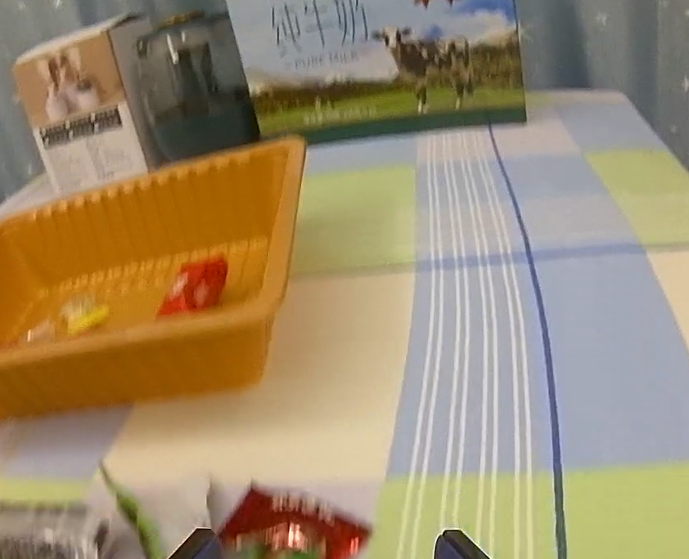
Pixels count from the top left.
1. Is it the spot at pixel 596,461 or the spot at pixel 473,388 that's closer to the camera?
spot at pixel 596,461
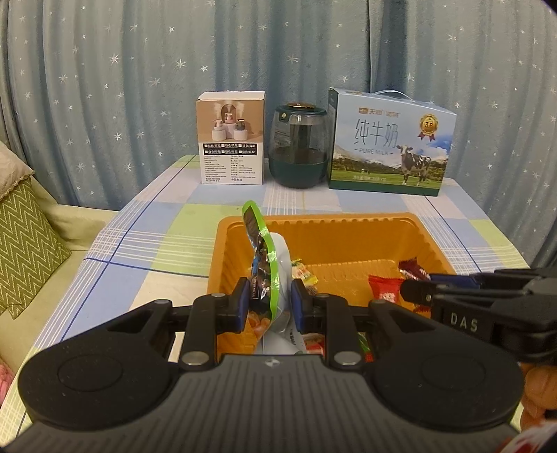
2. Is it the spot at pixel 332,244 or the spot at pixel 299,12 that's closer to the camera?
spot at pixel 332,244
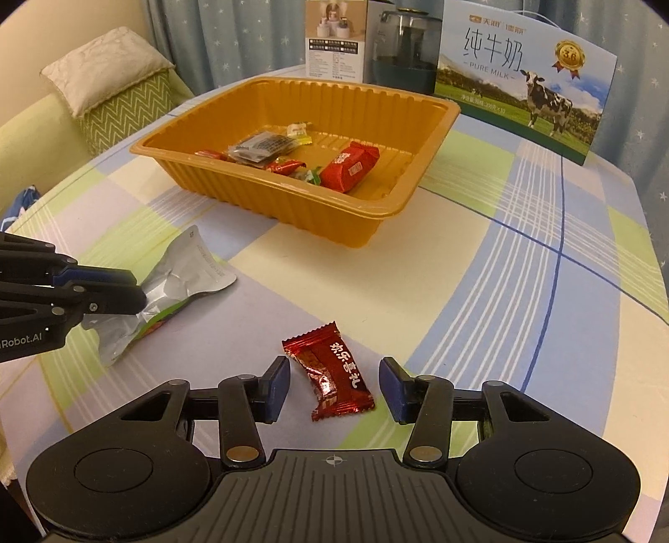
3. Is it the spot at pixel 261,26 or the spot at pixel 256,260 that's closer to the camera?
spot at pixel 256,260
